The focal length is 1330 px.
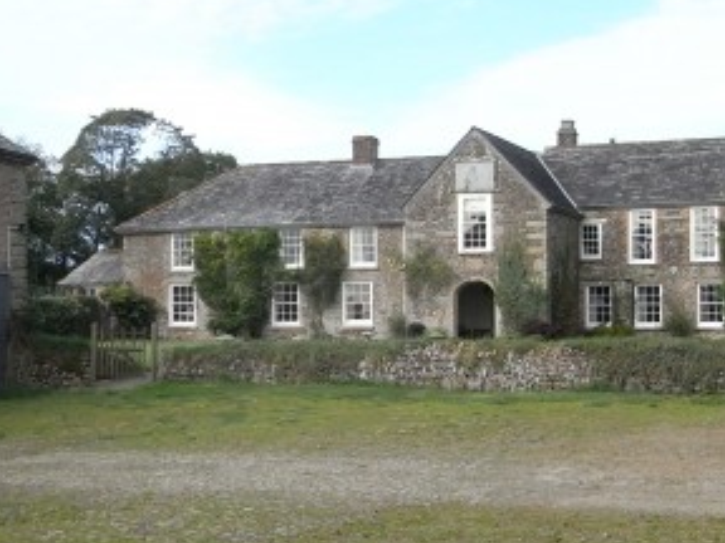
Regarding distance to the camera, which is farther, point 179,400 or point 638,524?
point 179,400

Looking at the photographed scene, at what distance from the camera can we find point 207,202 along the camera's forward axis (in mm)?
50805

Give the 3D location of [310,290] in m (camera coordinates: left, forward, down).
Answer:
(1.82, 47.29, 0.67)

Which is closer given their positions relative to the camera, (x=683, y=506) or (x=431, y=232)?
(x=683, y=506)

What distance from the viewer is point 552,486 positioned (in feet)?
54.7

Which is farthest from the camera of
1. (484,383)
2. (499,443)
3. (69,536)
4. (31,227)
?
(31,227)

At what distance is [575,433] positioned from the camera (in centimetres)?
2268

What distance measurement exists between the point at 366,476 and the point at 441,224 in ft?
89.0

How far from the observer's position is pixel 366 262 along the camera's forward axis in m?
47.1

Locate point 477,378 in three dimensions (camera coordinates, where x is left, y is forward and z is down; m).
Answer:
(-2.80, 32.32, 2.61)

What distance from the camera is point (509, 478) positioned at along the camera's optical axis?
687 inches

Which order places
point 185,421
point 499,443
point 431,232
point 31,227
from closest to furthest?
point 499,443, point 185,421, point 431,232, point 31,227

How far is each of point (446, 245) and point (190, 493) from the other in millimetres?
28657

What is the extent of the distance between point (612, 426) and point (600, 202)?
23.5 meters

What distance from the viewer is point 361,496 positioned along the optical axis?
52.4 ft

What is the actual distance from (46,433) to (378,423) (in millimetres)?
5976

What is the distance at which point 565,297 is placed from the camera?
44.7 meters

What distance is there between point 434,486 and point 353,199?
3212cm

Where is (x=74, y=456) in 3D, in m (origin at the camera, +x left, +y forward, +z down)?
(4.43, 20.58, 2.85)

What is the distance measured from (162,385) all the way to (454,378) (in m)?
7.28

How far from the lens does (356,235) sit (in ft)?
155

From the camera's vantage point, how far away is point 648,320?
45.3 m
